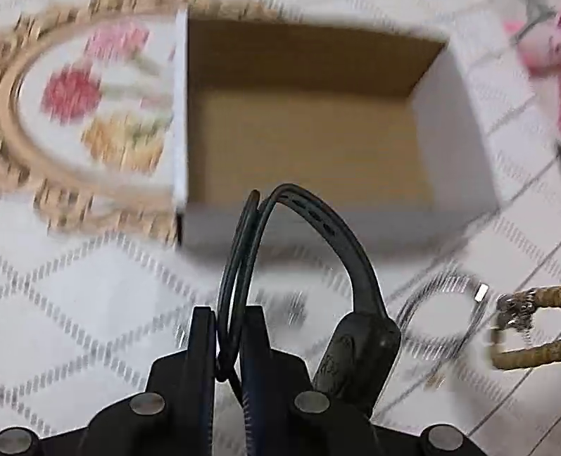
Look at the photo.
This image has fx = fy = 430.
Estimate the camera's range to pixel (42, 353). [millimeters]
211
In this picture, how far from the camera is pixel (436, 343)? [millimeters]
268
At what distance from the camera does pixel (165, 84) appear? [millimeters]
280
